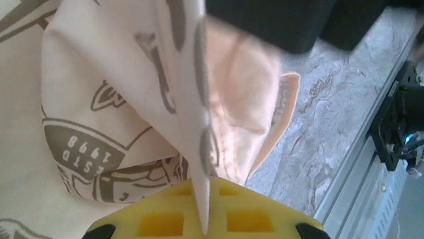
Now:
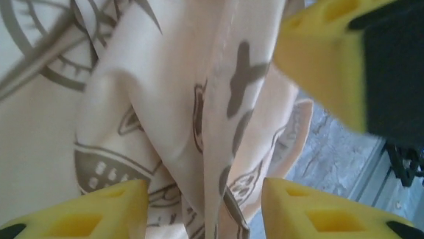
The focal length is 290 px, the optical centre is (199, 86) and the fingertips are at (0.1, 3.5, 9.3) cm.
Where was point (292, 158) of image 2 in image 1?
[279, 132]
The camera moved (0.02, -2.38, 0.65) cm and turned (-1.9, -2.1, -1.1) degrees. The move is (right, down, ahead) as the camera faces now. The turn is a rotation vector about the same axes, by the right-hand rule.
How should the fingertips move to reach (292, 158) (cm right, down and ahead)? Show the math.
In image 1: (279, 132)
Lens distortion: small
Corrected for the turn = (279, 132) rotated by (1.9, 2.1, 1.1) degrees = (289, 124)
Disparity in y = 124 − 158 = -34 px
Pixels from centre = 124 − 86 = 38 px
Depth = (focal length × move down − pixels from centre × move ahead) ÷ disparity = (290 × (-2.38) − 38 × 0.65) ÷ (-34) = (-690.2 − 24.7) ÷ (-34) = -714.9 ÷ (-34) = 21.0 cm
Right of the camera = (x − centre x) × depth ÷ focal length = (292 − 199) × 21.0 ÷ 290 = 6.7 cm
Down from the camera = (y − centre y) × depth ÷ focal length = (158 − 86) × 21.0 ÷ 290 = 5.2 cm
From the fingertips = (right, down, depth) − fingertips = (6.7, 5.2, 21.0) − (0.1, 3.5, 9.3) = (6.6, 1.7, 11.7) cm
Would closing now pinch that exact spot? no
